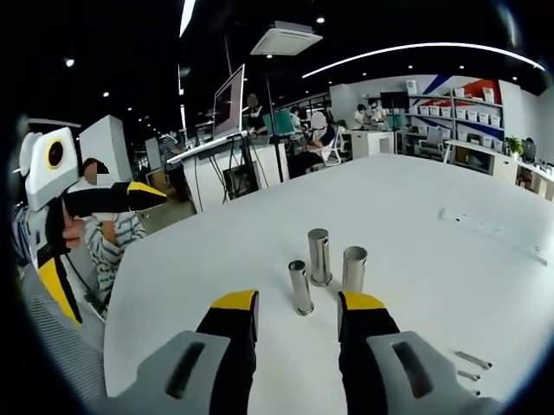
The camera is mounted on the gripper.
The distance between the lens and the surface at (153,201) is 14.9 centimetres.
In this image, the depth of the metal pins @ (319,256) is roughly 17.1 centimetres.
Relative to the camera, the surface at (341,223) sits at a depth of 30.0 centimetres.
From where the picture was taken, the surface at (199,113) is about 375.2 centimetres away.
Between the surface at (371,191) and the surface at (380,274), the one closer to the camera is the surface at (380,274).
